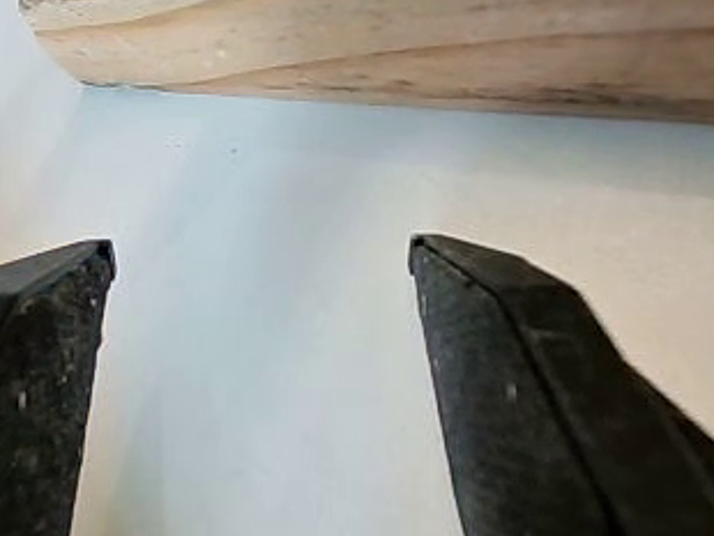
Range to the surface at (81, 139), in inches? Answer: 6.1 in
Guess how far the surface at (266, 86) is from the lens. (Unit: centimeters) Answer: 13.2 cm
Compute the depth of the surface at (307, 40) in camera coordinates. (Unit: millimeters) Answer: 115 mm
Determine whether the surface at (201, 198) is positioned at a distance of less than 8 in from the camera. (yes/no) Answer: Yes
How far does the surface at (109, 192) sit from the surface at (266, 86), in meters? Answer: 0.042 m
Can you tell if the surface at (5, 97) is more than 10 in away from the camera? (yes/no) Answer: No
